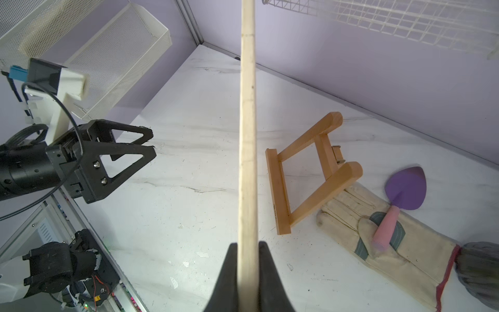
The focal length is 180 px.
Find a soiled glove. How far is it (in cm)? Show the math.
Location: (416, 262)
Opposite edges: (373, 269), (410, 216)
Apparent span = √((410 − 373)² + (269 − 216)²) = 65 px
Physical span ≈ 13.5 cm
Depth = focal length × physical span ÷ apparent span = 180 × 13.5 ÷ 65 = 37.4 cm
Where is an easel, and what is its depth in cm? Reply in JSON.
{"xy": [342, 173], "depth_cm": 21.9}
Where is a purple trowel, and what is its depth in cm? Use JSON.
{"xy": [406, 184], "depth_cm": 40.8}
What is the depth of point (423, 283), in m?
0.336
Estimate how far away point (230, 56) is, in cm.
68.0
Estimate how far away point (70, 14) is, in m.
0.357
